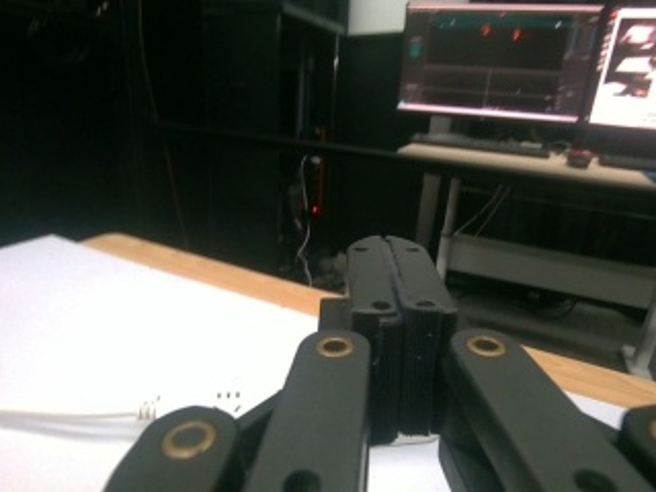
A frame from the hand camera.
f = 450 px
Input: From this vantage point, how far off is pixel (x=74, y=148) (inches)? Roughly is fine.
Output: 56
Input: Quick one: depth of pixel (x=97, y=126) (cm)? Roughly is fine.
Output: 147
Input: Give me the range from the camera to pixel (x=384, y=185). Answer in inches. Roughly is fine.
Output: 90
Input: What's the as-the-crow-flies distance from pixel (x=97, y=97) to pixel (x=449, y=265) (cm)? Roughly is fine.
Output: 148
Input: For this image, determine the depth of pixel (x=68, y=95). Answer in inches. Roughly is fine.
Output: 54
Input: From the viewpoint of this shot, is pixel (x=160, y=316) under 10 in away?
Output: no
